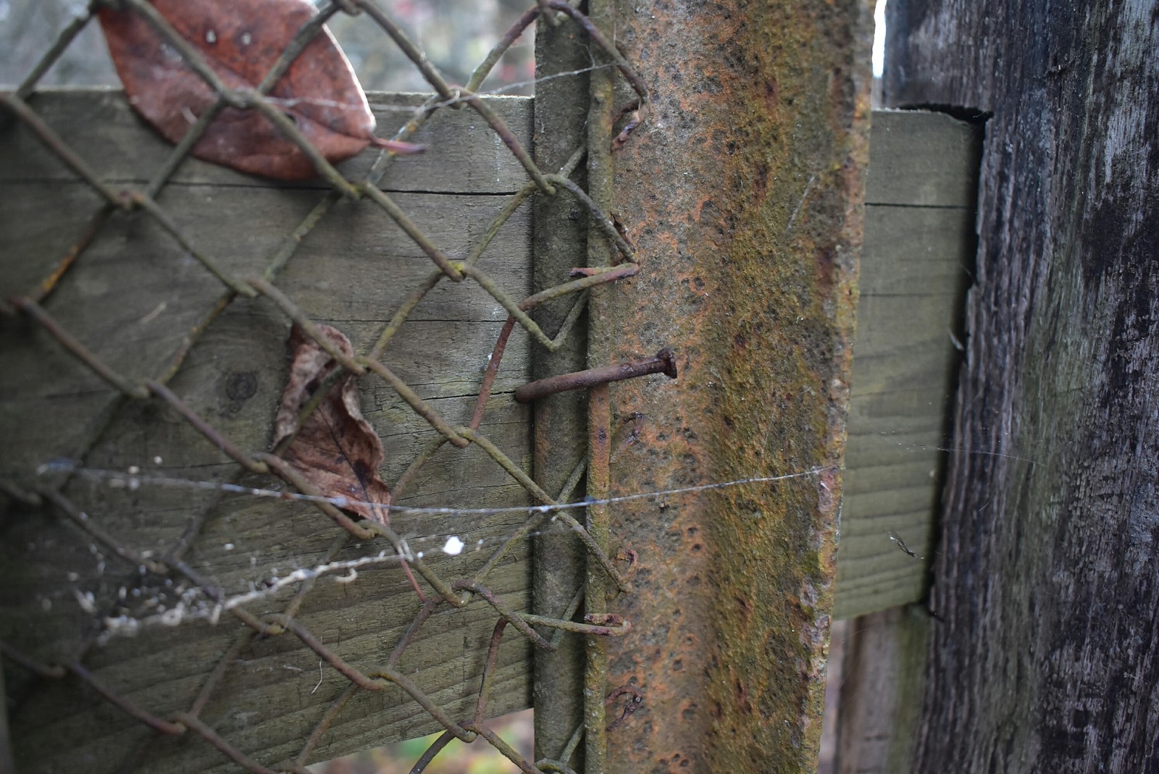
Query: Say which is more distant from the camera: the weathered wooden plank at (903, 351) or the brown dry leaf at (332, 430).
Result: The weathered wooden plank
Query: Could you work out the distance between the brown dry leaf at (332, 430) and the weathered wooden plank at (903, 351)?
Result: 18.2cm
